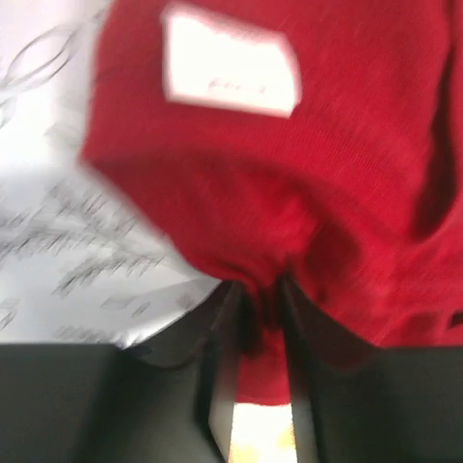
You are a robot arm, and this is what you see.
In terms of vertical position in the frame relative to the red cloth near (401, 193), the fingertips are further down.
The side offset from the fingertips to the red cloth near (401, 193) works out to 5 cm to the right.
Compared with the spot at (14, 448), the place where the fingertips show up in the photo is higher.
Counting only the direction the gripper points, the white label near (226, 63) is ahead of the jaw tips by 2 cm.
